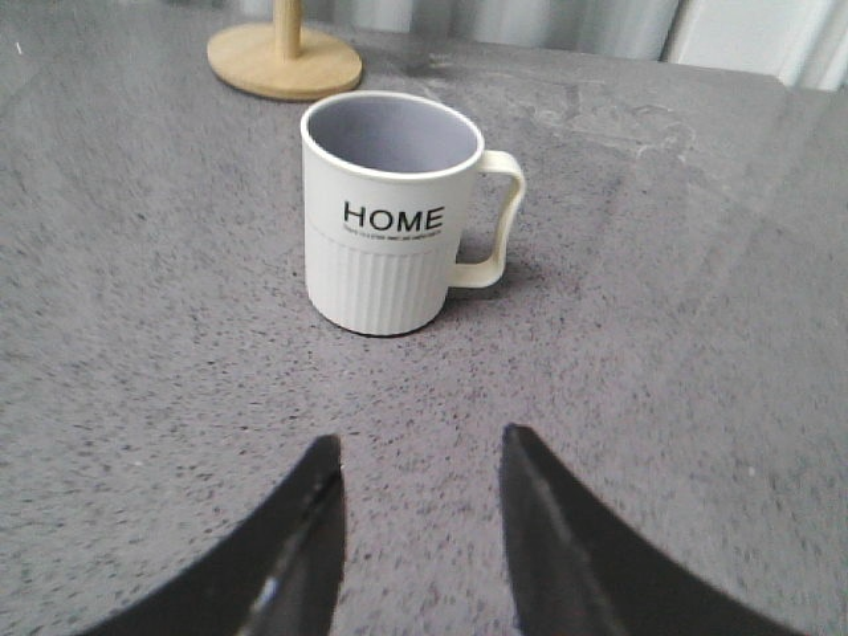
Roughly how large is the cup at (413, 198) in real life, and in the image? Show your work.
Actual size ≈ 11.5 cm
Edges: (410, 95), (418, 327)
Size in pixels = √((418 − 410)² + (327 − 95)²) = 232 px
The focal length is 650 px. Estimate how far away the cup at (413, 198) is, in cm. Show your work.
Distance = focal length × actual size ÷ size in pixels = 650 × 11.5 ÷ 232 = 32.2 cm
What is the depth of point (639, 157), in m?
0.521
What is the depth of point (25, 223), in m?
0.357
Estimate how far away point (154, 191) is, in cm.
39.7
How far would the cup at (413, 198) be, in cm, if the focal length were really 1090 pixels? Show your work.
Distance = focal length × actual size ÷ size in pixels = 1090 × 11.5 ÷ 232 = 54.0 cm
